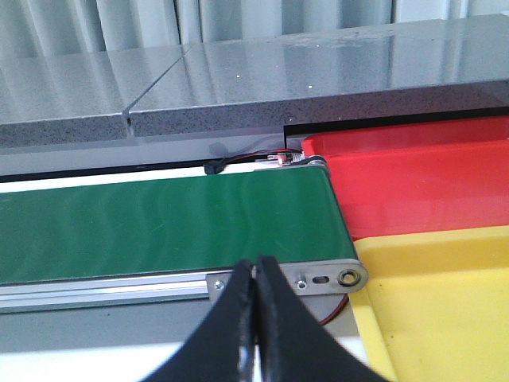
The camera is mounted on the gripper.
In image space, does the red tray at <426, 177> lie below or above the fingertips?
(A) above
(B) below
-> A
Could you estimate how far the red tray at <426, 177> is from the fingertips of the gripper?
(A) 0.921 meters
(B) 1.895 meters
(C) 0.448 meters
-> C
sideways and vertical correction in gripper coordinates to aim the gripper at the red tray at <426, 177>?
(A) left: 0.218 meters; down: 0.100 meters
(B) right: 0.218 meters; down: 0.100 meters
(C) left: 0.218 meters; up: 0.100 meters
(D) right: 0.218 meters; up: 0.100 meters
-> B
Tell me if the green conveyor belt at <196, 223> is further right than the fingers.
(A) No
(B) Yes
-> A
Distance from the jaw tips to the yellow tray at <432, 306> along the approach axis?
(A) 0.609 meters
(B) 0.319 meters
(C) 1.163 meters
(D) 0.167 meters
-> D
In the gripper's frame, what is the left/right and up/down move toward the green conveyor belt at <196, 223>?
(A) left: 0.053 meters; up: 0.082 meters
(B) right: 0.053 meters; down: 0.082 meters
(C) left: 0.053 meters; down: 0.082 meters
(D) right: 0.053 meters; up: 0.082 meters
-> C
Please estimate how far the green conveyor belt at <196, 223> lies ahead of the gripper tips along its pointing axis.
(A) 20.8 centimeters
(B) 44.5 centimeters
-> A
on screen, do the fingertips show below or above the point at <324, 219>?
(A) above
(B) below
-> B
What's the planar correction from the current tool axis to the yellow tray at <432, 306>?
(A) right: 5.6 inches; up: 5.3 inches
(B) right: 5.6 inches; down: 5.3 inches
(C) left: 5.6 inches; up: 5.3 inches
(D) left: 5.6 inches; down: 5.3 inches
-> B
